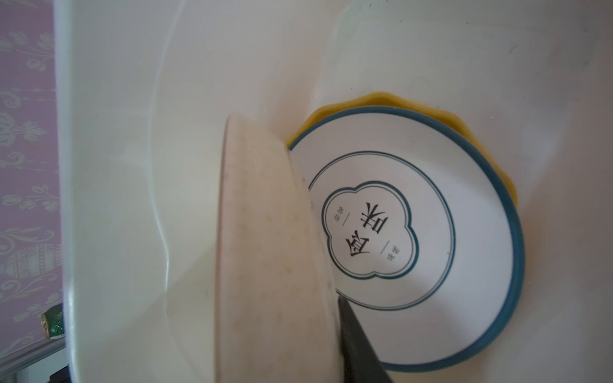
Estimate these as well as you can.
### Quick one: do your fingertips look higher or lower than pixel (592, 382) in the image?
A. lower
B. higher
B

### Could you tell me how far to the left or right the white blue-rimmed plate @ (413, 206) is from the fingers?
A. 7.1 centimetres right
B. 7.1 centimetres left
A

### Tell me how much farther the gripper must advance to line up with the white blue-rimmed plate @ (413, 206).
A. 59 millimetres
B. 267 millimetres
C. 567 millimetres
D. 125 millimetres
A

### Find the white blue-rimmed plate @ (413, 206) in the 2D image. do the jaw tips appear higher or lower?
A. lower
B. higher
A

